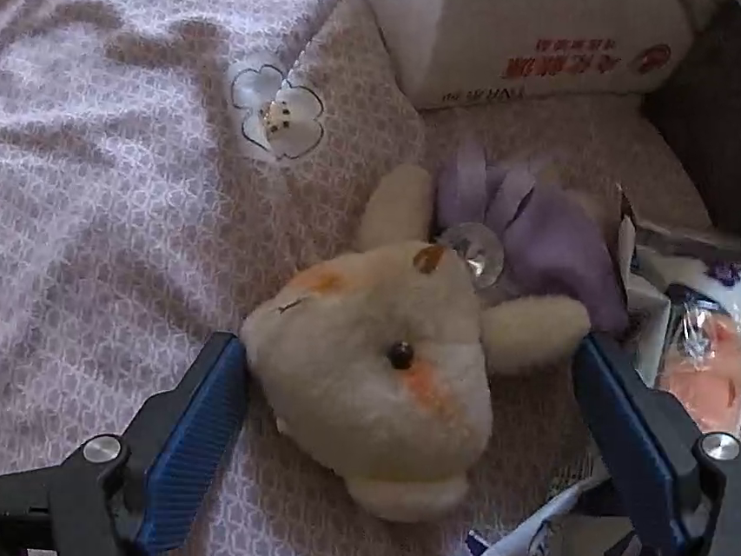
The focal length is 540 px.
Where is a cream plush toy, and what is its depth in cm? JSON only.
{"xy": [379, 345], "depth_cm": 9.8}
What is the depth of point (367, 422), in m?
0.09
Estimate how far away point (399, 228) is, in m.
0.12
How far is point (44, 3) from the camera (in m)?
0.14
